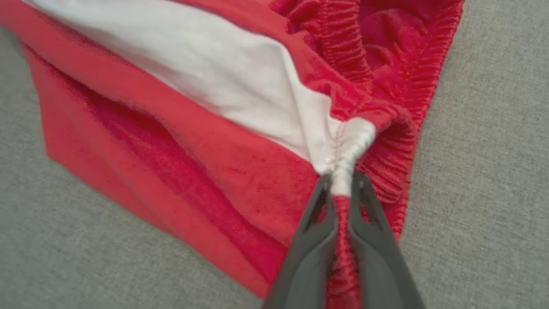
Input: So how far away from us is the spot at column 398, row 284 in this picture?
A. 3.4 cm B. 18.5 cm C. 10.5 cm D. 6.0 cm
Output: D
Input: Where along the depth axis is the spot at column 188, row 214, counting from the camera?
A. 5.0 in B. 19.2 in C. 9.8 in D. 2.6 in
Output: A
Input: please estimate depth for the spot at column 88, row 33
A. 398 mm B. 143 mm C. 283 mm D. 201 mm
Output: B
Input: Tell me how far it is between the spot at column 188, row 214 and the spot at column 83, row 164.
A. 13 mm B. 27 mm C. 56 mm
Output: C
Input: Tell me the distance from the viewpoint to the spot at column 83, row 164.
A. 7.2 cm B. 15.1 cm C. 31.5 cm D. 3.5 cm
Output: B
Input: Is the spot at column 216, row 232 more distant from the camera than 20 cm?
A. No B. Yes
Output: A
